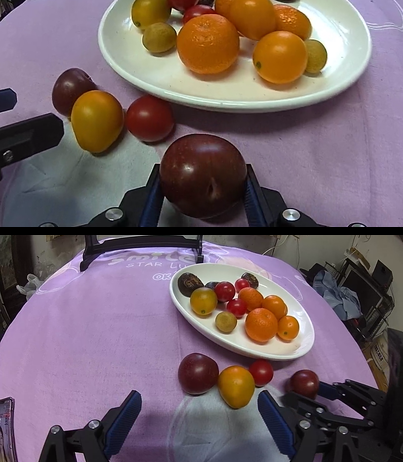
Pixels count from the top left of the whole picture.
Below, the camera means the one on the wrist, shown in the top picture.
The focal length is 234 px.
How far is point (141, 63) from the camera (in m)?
0.188
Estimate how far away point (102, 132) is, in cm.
13.6
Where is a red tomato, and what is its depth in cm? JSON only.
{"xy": [150, 117], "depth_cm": 13.8}
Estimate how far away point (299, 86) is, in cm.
16.1
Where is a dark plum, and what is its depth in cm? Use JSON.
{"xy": [203, 180], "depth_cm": 9.6}
